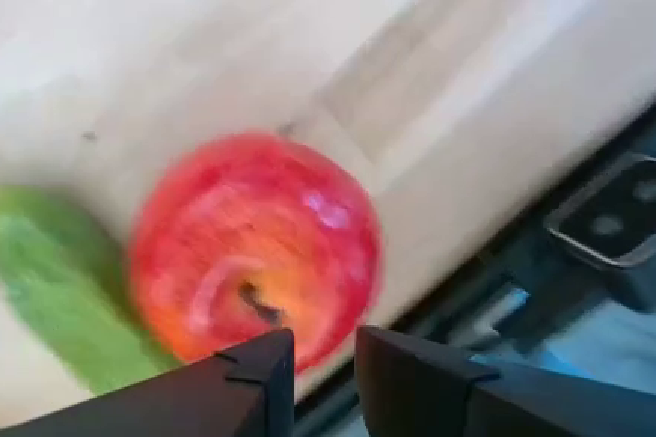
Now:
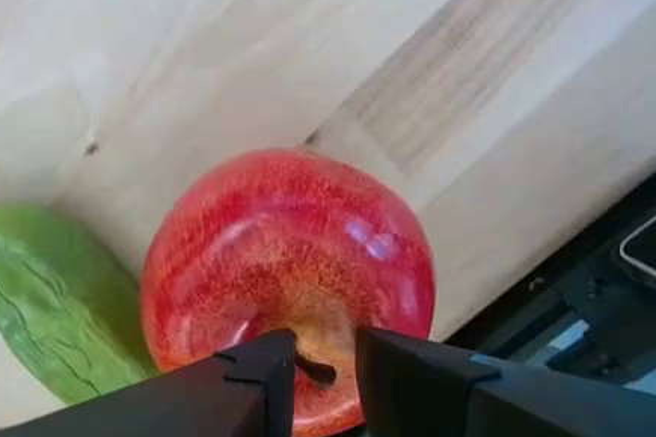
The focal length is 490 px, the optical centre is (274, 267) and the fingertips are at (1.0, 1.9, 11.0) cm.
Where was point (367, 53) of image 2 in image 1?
[334, 51]
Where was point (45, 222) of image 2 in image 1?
[48, 204]
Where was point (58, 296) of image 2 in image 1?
[61, 268]
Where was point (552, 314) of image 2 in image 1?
[495, 283]
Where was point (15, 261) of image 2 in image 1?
[22, 238]
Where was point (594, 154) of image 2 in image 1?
[532, 144]
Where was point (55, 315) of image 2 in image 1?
[58, 286]
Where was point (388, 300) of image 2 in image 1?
[341, 266]
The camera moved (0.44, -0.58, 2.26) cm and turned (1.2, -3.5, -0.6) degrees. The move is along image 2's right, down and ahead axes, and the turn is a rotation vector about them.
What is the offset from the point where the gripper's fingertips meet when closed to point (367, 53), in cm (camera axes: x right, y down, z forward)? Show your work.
Match in image 1: (334, 51)
Lens distortion: small
Corrected for the turn = (334, 51) rotated by (-1.2, 3.5, 0.6) degrees = (366, 62)
Parallax in y = 62 − 53 = 9 px, too small to triangulate
Depth by eye ≈ 16.6 cm
Right of the camera = (x − centre x) × depth ÷ focal length = (367 − 274) × 16.6 ÷ 490 = 3.2 cm
Down from the camera = (y − centre y) × depth ÷ focal length = (53 − 267) × 16.6 ÷ 490 = -7.2 cm
Offset = (right, down, depth) − fingertips = (3.2, -7.2, 16.6) − (1.0, 1.9, 11.0) = (2.2, -9.1, 5.6) cm
Would the fingertips close on that exact spot? no
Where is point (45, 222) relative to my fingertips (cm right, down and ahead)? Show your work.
Match in image 1: (48, 204)
Lens distortion: small
Corrected for the turn = (48, 204) rotated by (-1.2, 3.5, 0.6) degrees = (84, 214)
Parallax in x = 84 − 45 = 39 px
Pixels from centre = 84 − 274 = -190 px
Depth = (focal length × move right − pixels from centre × move ahead) ÷ parallax = (490 × 0.44 − (-190) × 2.26) ÷ 39 = (215.6 − (-429.4)) ÷ 39 = 645 ÷ 39 = 16.5 cm
Right of the camera = (x − centre x) × depth ÷ focal length = (45 − 274) × 16.5 ÷ 490 = -7.7 cm
Down from the camera = (y − centre y) × depth ÷ focal length = (222 − 267) × 16.5 ÷ 490 = -1.5 cm
Offset = (right, down, depth) − fingertips = (-7.7, -1.5, 16.5) − (1.0, 1.9, 11.0) = (-8.7, -3.4, 5.5) cm
Would the fingertips close on that exact spot? no
